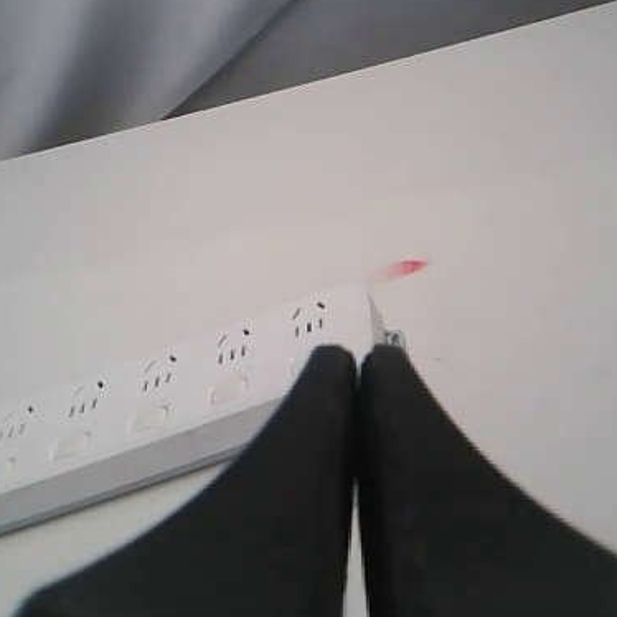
Q: Along the gripper's axis, how far is the switches seen at column 152, row 416 ahead of the jaws? Use inches.
A: About 9.2 in.
Q: Must the jaws be moved left so they line up with the switches seen at column 152, row 416? Reply YES or NO.
A: YES
